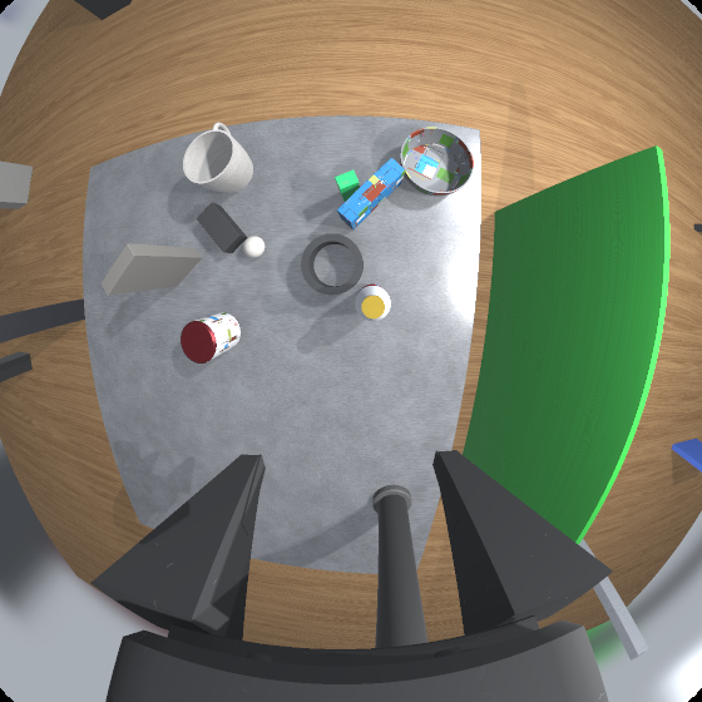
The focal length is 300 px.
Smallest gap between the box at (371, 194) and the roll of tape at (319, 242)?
approx. 2 cm

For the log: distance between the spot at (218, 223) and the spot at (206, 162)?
approx. 13 cm

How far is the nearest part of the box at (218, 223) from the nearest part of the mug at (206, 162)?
approx. 2 cm

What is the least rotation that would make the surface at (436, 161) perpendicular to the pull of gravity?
approx. 0 deg

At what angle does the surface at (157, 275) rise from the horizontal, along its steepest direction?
approx. 90 deg

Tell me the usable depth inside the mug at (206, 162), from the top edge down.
approx. 10 cm

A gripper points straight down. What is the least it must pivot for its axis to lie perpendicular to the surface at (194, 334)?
approx. 0 deg

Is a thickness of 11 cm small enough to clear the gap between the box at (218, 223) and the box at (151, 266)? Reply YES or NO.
NO

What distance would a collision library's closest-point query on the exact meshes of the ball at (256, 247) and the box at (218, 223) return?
approx. 1 cm

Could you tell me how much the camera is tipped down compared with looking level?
approx. 75 deg

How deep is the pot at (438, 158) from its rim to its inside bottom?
approx. 5 cm

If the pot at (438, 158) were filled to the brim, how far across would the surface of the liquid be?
approx. 12 cm

